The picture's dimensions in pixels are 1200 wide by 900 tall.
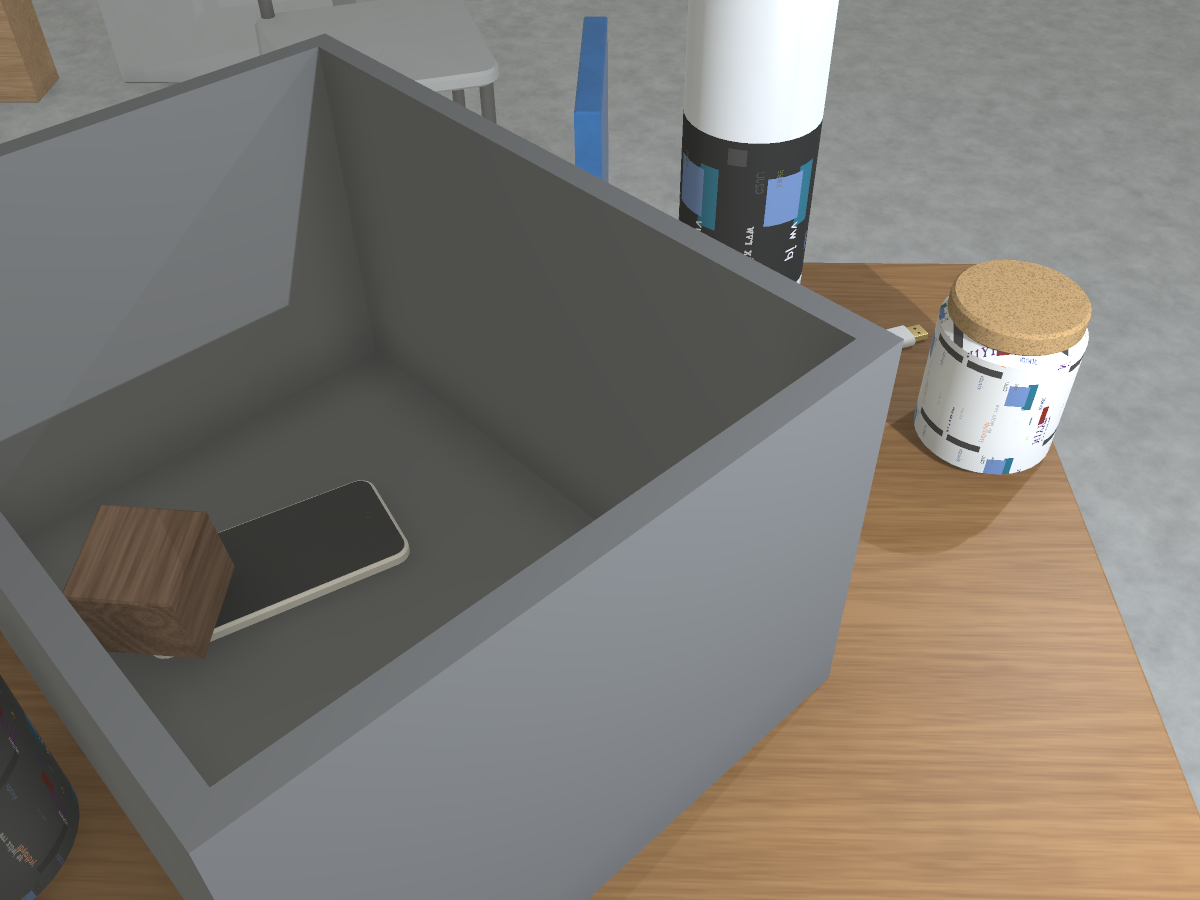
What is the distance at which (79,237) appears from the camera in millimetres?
583

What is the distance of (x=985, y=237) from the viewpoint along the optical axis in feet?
8.23

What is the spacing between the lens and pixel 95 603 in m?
0.53

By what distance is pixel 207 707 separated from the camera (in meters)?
0.56

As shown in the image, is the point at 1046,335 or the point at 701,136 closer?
the point at 1046,335

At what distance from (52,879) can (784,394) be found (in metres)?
0.39

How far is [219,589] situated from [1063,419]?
181.7cm

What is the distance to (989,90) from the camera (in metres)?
3.04

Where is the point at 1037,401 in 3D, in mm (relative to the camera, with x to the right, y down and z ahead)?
(251, -28, 635)

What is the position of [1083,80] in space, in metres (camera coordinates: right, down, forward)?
(1.345, -1.028, 3.082)

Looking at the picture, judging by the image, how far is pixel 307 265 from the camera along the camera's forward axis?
0.69m

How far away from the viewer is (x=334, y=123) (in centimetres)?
65.5

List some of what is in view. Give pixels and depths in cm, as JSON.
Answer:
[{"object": "cube", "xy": [151, 580], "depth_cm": 53.9}, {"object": "phone", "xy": [306, 553], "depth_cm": 62.5}]

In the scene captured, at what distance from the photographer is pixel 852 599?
0.61 m

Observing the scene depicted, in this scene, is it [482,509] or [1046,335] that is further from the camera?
[482,509]

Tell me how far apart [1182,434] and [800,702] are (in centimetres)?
175.6

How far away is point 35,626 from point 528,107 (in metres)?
2.84

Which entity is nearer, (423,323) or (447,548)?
(447,548)
